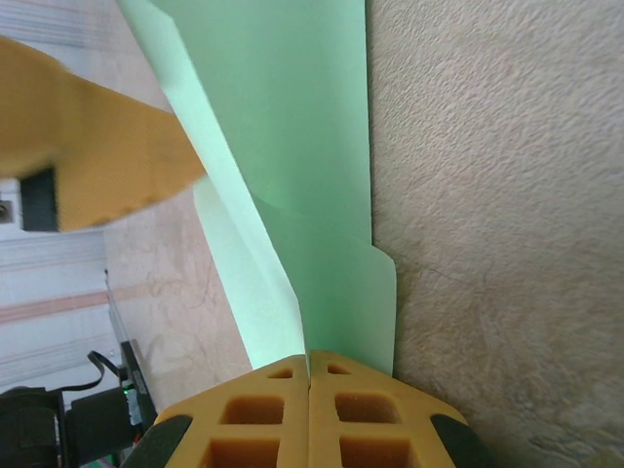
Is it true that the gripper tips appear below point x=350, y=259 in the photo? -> Yes.
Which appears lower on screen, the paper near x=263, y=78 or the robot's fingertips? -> The robot's fingertips are lower in the picture.
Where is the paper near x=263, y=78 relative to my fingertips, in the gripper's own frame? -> Go 0.012 m left, 0.064 m up and 0.027 m forward.
